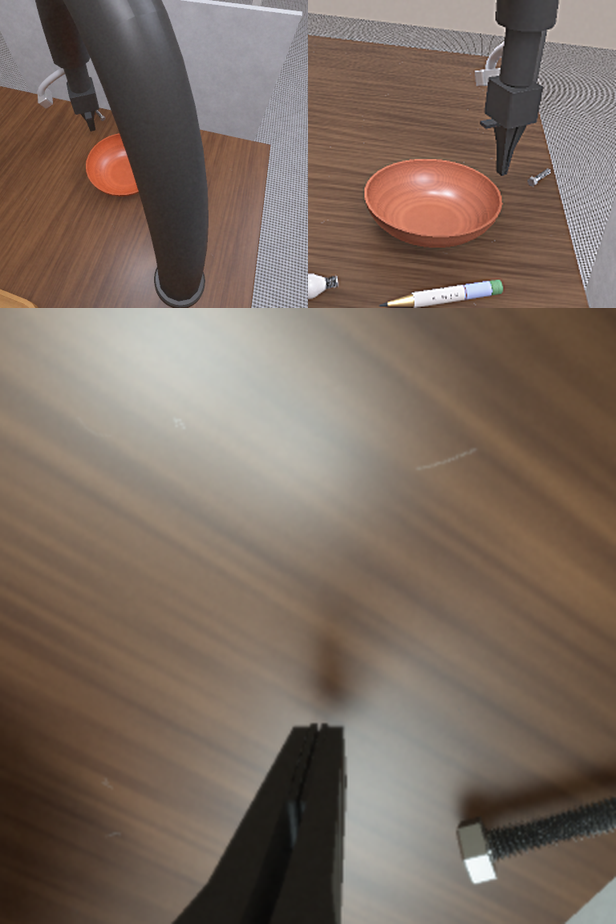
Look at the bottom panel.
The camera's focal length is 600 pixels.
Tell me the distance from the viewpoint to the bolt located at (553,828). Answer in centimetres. approx. 12.8 centimetres
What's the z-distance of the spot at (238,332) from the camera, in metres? approx. 0.107 metres
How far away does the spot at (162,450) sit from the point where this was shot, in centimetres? approx. 11.7 centimetres
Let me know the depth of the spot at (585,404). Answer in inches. approx. 4.0 inches
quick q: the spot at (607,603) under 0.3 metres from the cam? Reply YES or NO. YES
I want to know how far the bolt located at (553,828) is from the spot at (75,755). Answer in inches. approx. 4.3 inches
